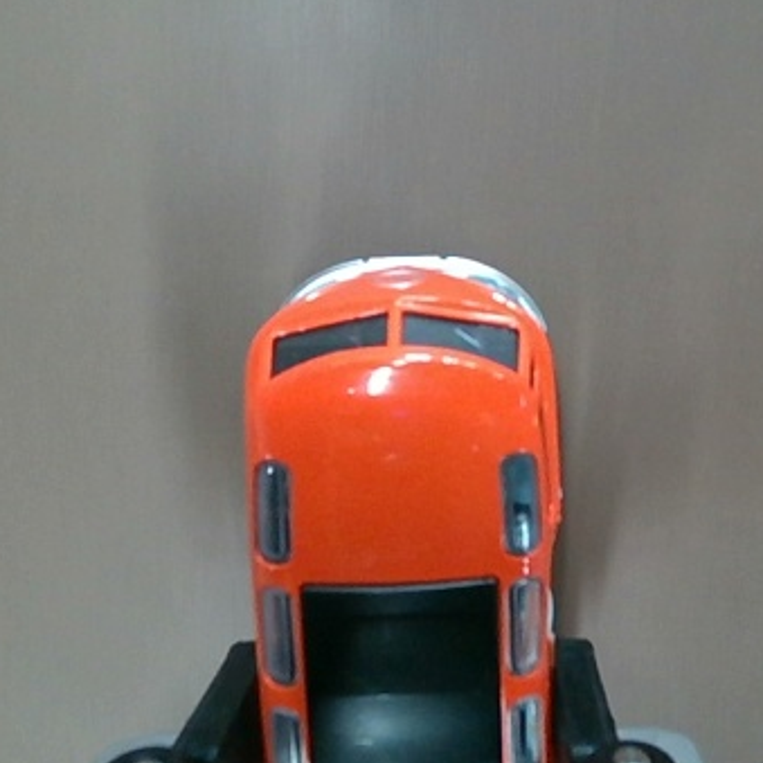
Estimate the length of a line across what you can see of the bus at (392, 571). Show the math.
Real span ≈ 4.2 cm
Edge pixels: (253, 571), (550, 571)
Apparent span = 550 − 253 = 297 px
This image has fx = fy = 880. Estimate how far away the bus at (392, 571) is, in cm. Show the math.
Depth = focal length × real span ÷ apparent span = 880 × 4.2 ÷ 297 = 12.4 cm
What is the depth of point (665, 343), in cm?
16.6
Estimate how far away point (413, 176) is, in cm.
16.0
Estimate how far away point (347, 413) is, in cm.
11.9
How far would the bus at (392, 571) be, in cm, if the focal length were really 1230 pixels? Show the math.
Depth = focal length × real span ÷ apparent span = 1230 × 4.2 ÷ 297 = 17.4 cm
